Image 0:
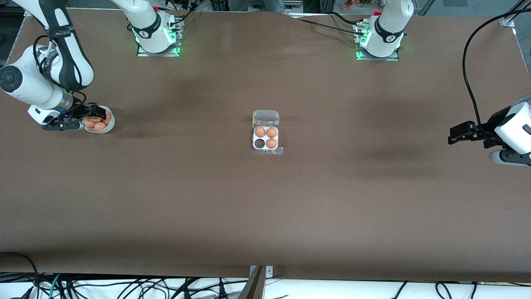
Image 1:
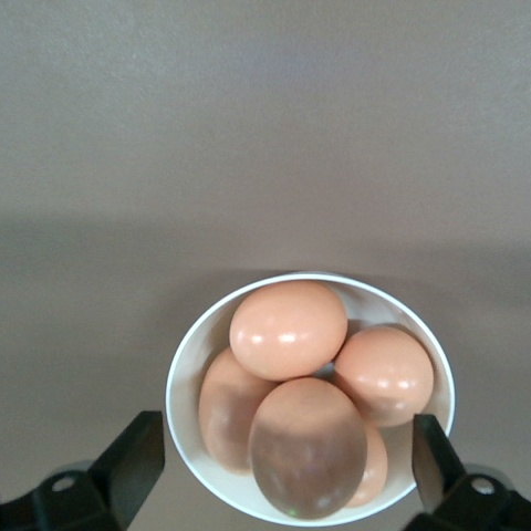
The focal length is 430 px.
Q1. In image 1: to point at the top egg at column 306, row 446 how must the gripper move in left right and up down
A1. Right by 0.6cm, down by 0.1cm.

